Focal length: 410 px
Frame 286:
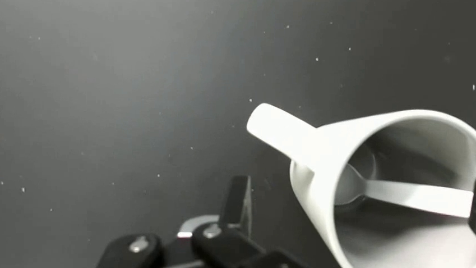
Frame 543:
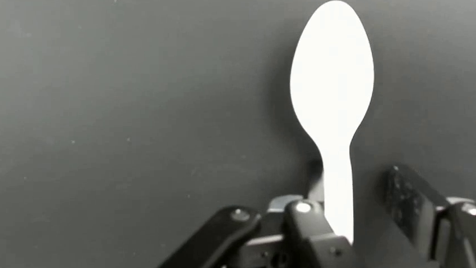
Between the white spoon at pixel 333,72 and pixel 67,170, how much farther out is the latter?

30 mm

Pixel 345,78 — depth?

156 mm

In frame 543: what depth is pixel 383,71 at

159 mm

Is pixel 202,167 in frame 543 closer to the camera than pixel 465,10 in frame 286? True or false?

True

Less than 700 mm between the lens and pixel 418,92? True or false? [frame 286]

True

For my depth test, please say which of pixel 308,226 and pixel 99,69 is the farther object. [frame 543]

Pixel 99,69

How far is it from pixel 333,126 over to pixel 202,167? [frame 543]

58 mm

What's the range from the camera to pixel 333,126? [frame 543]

158 mm

